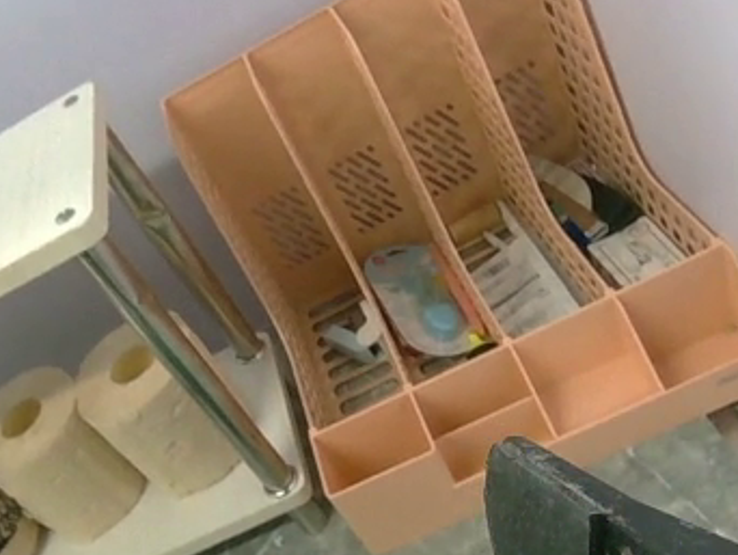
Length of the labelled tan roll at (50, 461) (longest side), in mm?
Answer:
around 149 millimeters
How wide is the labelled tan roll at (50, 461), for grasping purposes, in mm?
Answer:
around 88 millimeters
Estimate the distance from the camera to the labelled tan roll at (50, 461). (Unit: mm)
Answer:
around 666 millimeters
